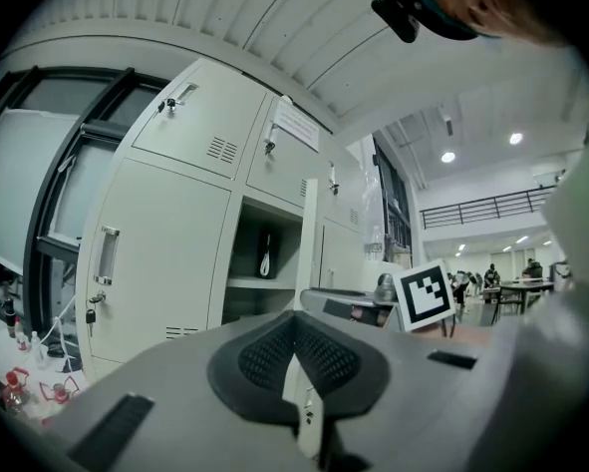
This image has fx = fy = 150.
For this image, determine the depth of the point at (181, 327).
23.6 centimeters, roughly.
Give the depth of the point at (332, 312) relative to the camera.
Its depth is about 18.0 centimeters.
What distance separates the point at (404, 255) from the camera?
Estimated at 234.2 centimeters.
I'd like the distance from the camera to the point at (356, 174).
I'd estimate 74.4 centimeters.
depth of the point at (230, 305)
Roughly 64.8 centimeters from the viewpoint.
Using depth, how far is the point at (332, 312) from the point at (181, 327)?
~29.7 centimeters
